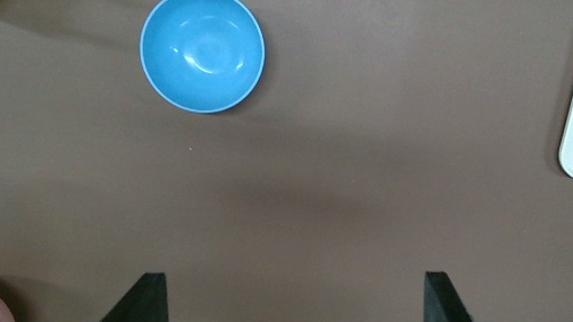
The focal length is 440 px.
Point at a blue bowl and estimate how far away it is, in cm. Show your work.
Location: (202, 38)
Edge pixels: (140, 50), (263, 50)
Span in pixels = 263 - 140 = 123 px
True span: about 13.5 cm
Distance from the camera = focal length * true span / span in pixels = 440 * 13.5 / 123 = 48.3 cm
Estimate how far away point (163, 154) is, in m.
0.54
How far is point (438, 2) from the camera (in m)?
0.52
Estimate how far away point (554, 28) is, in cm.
52.9
